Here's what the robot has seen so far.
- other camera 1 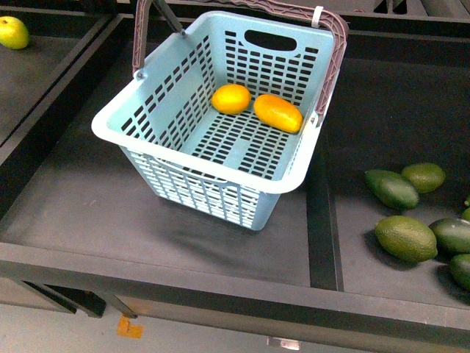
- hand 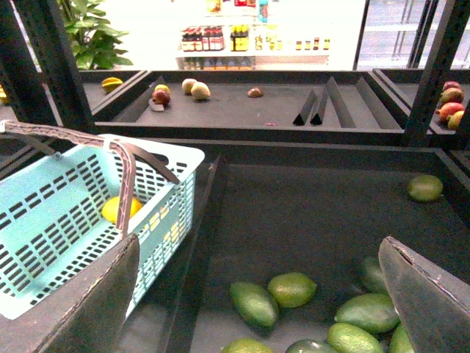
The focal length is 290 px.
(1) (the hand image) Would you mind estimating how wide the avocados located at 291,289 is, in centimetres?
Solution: 6.9 cm
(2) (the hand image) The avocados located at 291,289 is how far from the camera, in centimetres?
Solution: 50.6 cm
